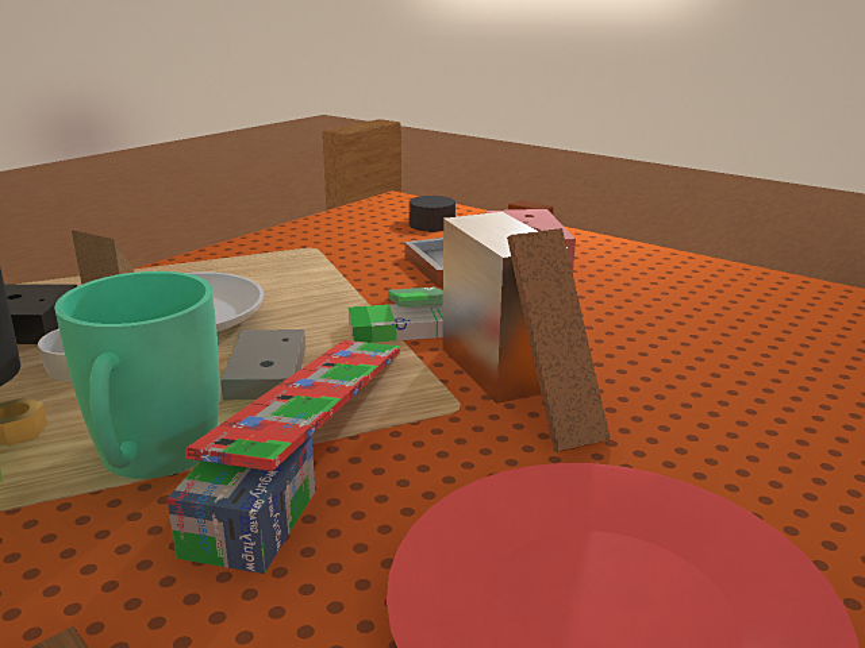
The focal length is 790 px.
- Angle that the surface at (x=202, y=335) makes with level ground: 89°
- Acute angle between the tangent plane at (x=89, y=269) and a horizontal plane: 90°
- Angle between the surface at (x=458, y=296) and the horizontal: 90°
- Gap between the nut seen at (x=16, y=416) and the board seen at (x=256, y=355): 12 cm
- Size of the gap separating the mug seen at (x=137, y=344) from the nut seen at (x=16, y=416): 5 cm
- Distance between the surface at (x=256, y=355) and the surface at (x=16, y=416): 17 cm
